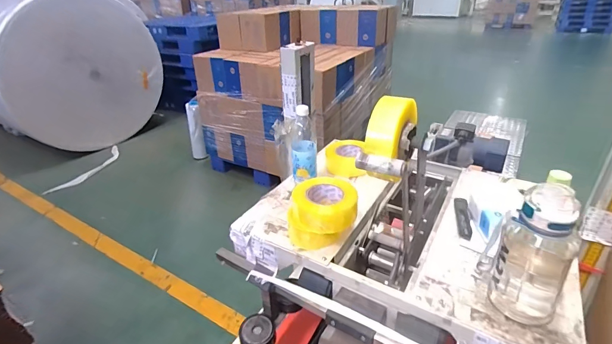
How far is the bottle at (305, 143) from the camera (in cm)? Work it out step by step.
Opposite edges: (302, 104), (302, 181)
Real span across the view: about 19.7 cm
Span in the image = 181 - 104 = 77 px
Focal length: about 340 px
Distance from the camera = focal length * real span / span in the image = 340 * 19.7 / 77 = 87.0 cm
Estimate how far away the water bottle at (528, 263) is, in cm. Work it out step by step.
Opposite edges: (560, 183), (515, 321)
Real span across the view: about 22.9 cm
Span in the image = sqrt((560 - 515)^2 + (321 - 183)^2) = 145 px
Distance from the camera = focal length * real span / span in the image = 340 * 22.9 / 145 = 53.7 cm
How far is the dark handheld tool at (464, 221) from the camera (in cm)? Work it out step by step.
Opposite edges: (460, 197), (466, 240)
Real span across the view: about 9.8 cm
Span in the image = sqrt((466 - 460)^2 + (240 - 197)^2) = 43 px
Distance from the camera = focal length * real span / span in the image = 340 * 9.8 / 43 = 77.5 cm
